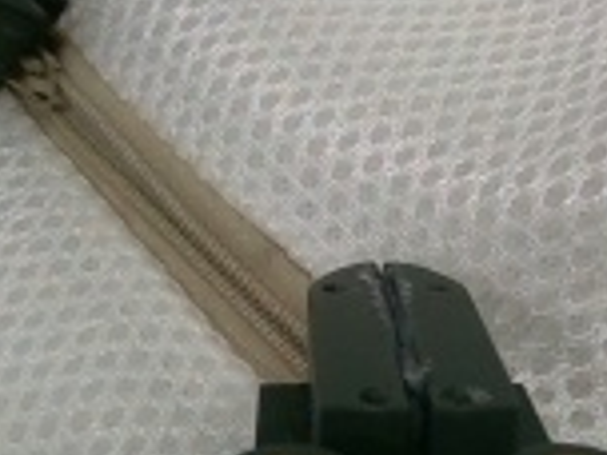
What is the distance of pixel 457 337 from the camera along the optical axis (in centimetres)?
8.4

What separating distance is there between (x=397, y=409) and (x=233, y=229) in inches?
1.93

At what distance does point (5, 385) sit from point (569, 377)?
6.8cm

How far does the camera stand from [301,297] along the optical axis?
0.107 meters

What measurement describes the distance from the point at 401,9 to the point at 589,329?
5.7 cm

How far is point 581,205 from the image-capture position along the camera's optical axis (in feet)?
0.323

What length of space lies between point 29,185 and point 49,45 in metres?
0.024

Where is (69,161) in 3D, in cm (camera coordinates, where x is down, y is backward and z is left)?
(-0.9, -12.8, 3.4)

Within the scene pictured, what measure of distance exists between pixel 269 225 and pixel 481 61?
0.036 m

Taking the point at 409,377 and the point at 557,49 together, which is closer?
the point at 409,377

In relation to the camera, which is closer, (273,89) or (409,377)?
(409,377)

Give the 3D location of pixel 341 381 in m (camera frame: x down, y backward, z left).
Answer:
(0.014, -0.077, -0.003)

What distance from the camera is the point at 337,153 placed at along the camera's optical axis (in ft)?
0.372

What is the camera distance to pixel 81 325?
0.110 metres

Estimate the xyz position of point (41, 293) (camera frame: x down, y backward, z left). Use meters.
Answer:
(0.009, -0.115, 0.034)

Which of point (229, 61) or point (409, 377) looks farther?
point (229, 61)

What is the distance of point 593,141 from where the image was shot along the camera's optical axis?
0.338ft

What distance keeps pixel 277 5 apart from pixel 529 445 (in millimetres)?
80

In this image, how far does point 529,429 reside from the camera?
79 millimetres

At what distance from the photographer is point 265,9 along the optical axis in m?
0.128

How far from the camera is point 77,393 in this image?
10.4 centimetres
